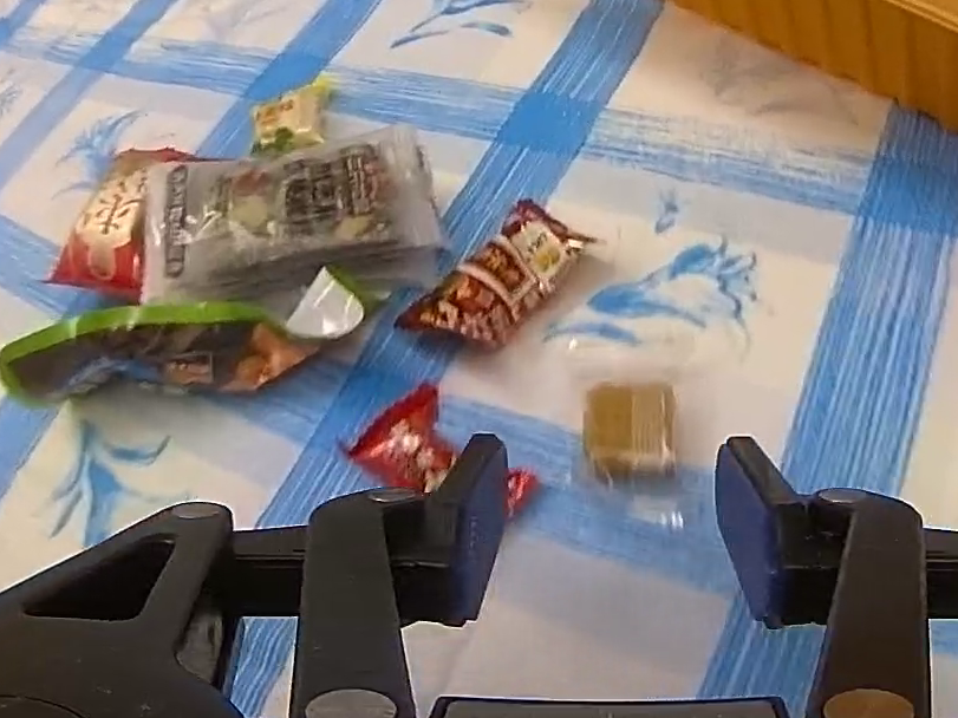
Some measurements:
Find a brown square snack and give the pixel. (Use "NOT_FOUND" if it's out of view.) (x=632, y=430)
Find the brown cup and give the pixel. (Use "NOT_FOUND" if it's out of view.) NOT_FOUND
